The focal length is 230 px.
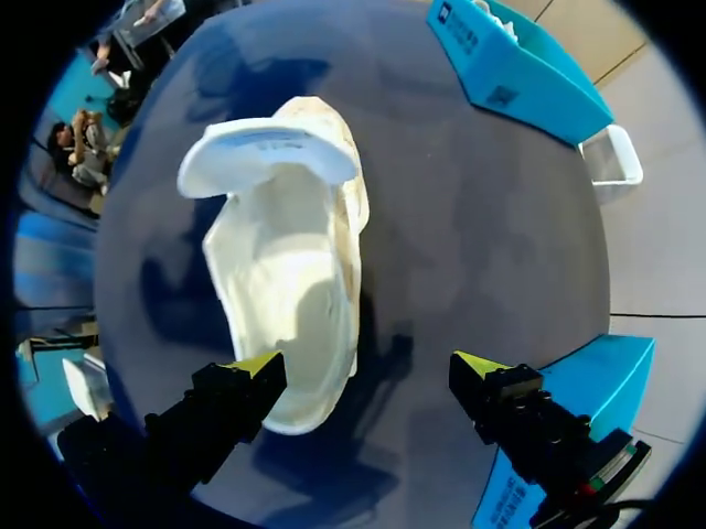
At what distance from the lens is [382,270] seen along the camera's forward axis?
0.231 meters

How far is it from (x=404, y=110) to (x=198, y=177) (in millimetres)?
275

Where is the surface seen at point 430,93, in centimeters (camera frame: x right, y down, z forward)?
(9.2, -26.3, 26.1)

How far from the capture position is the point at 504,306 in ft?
0.805

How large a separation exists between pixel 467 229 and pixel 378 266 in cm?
11.2

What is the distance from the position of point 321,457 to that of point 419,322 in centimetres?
20.2

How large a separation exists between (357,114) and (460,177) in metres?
0.151

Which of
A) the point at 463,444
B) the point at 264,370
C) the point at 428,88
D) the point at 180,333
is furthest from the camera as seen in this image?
the point at 428,88

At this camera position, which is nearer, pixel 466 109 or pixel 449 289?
pixel 449 289

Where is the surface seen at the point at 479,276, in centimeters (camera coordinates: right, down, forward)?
(12.6, 0.6, 24.4)

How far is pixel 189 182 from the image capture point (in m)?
0.071

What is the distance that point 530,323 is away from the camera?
249 millimetres

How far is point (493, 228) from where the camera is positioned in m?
0.251

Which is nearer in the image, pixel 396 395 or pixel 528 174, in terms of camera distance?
pixel 396 395

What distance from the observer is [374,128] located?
24.4 cm

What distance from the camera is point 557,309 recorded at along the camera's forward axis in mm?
258

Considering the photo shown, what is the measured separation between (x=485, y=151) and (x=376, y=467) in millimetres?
440

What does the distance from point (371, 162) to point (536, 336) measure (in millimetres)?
311

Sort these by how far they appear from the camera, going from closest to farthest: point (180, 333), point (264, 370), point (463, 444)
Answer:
point (264, 370) < point (180, 333) < point (463, 444)

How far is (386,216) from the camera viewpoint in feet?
0.774

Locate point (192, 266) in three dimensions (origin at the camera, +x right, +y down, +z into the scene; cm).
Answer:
(-19.8, -0.6, 20.6)

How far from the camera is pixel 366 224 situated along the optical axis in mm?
232

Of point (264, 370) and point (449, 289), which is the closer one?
point (264, 370)
